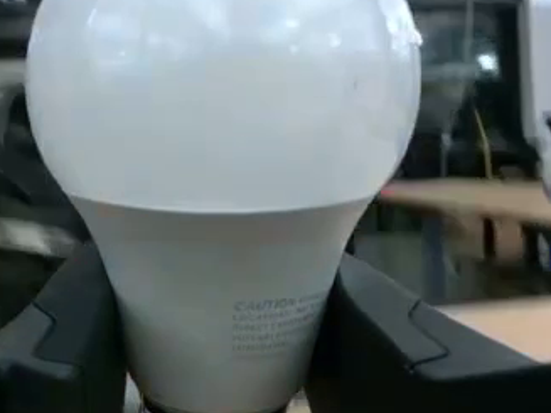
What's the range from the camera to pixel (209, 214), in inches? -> About 2.7 in.
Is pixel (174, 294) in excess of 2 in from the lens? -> Yes
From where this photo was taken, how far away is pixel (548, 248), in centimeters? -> Roughly 333.3 cm from the viewpoint.
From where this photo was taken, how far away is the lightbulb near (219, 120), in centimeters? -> About 6.6 cm from the camera.
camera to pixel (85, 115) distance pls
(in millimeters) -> That's 67 mm.
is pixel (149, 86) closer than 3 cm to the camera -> No
